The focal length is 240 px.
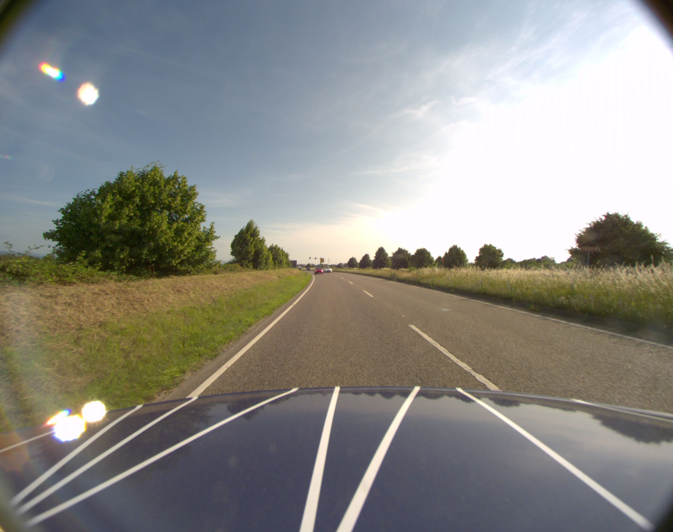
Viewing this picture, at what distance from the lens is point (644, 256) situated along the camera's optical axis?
2071 centimetres

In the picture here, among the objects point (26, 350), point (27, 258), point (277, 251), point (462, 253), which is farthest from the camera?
point (462, 253)

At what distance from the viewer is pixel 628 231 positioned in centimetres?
2108

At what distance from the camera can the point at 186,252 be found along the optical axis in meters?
9.79

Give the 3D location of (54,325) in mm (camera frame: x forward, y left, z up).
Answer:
(3687, 4416, -884)

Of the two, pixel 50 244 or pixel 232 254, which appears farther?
pixel 232 254

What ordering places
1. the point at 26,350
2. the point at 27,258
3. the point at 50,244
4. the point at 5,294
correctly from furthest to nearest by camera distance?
1. the point at 50,244
2. the point at 27,258
3. the point at 5,294
4. the point at 26,350

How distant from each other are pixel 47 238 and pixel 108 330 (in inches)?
324

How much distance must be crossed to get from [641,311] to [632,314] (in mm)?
607

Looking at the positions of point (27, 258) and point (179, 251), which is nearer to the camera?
point (27, 258)

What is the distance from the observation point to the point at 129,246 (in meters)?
9.32

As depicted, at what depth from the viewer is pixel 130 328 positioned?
4478 millimetres

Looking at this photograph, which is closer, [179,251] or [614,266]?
[179,251]

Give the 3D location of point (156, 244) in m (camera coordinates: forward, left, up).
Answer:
(9.02, 6.91, 0.91)

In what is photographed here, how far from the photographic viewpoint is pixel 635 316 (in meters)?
4.97

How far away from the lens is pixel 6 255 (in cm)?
622

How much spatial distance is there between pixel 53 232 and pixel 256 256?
16494mm

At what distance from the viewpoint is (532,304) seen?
7.64m

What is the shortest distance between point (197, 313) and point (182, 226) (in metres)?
6.06

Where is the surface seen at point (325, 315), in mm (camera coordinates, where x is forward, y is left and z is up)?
(8224, 411, -1622)

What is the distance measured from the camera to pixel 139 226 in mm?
9466

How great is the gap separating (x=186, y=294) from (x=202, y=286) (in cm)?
128

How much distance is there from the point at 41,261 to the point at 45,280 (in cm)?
54
